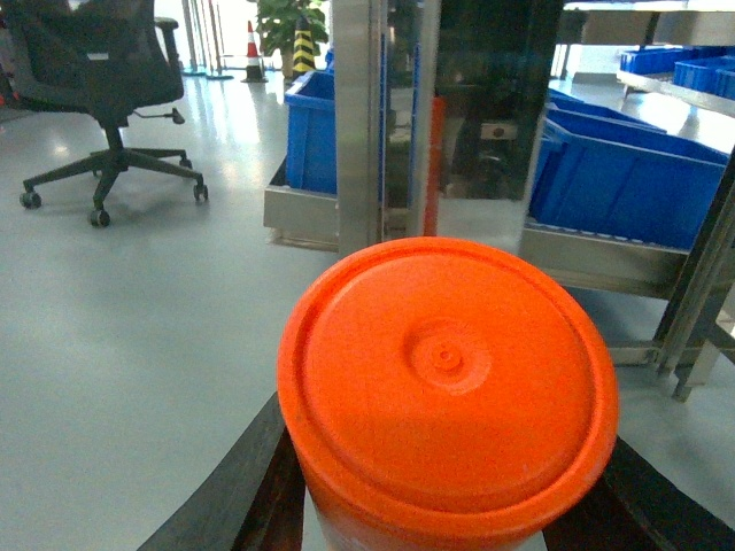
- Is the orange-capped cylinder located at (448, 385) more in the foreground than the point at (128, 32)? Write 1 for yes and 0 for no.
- 1
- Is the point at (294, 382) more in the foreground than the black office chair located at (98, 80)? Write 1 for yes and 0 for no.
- 1
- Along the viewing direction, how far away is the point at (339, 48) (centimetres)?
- 60.9 centimetres.
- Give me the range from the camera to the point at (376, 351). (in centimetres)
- 6.6 centimetres.
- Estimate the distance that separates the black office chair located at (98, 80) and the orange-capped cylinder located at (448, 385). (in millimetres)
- 1721 millimetres.
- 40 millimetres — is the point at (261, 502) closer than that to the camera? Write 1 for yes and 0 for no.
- 0
